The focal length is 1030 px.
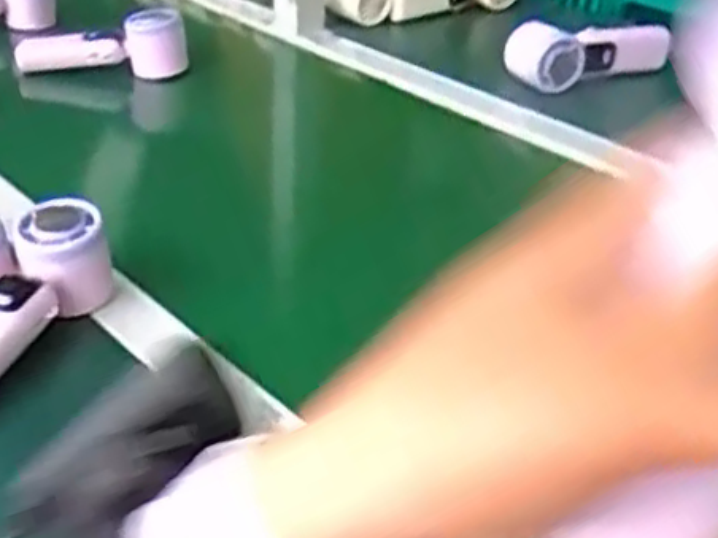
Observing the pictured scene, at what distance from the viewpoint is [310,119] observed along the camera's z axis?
121.5 cm

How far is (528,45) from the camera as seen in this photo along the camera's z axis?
97.9 centimetres

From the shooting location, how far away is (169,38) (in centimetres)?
100.9

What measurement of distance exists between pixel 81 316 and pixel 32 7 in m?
0.65

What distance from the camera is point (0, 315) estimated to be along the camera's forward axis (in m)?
0.56

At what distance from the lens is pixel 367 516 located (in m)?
0.22

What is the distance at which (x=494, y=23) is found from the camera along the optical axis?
1197mm

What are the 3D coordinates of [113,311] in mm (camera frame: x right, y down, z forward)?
(-150, 26, 620)

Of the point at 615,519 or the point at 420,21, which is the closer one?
the point at 615,519

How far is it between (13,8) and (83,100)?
0.607 ft

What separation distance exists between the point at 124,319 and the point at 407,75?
0.55 meters

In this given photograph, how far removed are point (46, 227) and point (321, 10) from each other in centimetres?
56.7

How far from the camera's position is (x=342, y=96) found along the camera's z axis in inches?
45.95

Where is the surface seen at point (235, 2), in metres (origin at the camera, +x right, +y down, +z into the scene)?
(-0.149, -0.322, 1.239)

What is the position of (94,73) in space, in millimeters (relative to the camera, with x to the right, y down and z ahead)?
(-260, -193, 999)

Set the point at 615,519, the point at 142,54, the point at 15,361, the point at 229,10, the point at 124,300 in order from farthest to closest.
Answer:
the point at 229,10
the point at 142,54
the point at 124,300
the point at 15,361
the point at 615,519

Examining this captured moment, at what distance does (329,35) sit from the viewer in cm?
111.6

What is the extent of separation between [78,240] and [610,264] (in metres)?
0.44

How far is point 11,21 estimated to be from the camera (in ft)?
3.77

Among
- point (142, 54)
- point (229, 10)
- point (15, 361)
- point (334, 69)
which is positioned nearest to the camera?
point (15, 361)

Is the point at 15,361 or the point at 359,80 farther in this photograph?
the point at 359,80

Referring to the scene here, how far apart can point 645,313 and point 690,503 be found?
43 millimetres

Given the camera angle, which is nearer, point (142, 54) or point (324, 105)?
point (142, 54)
